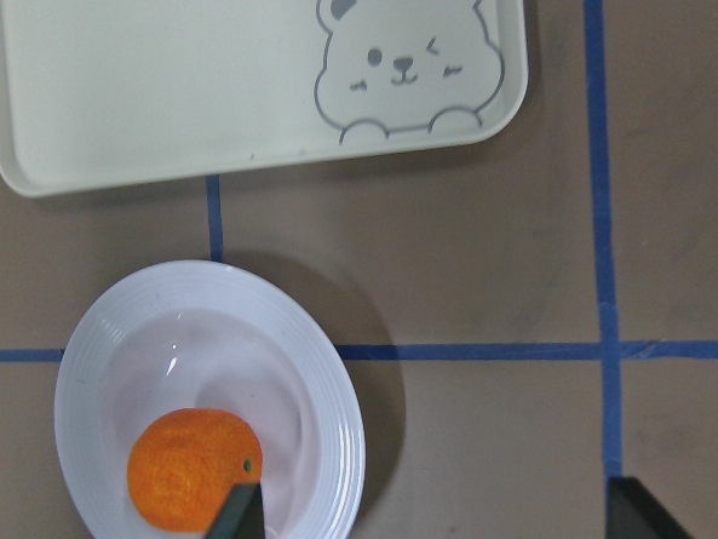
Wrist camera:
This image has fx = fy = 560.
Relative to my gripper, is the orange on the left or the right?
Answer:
In the photo, the orange is found to the left of the gripper.
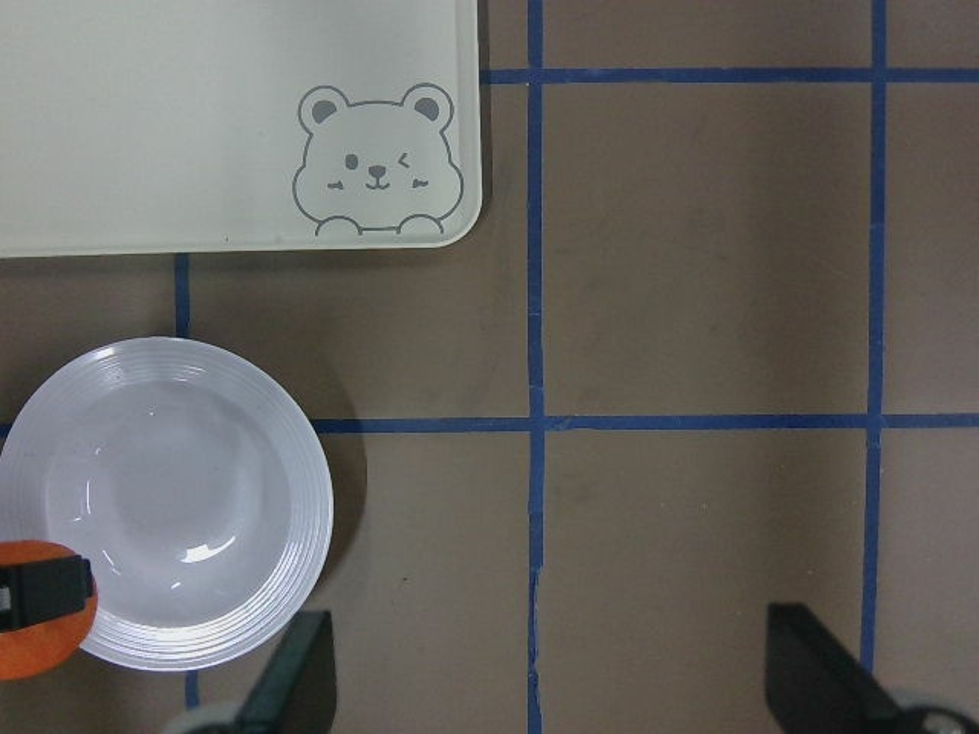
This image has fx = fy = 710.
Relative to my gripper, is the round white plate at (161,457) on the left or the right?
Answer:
In the photo, the round white plate is found to the left of the gripper.
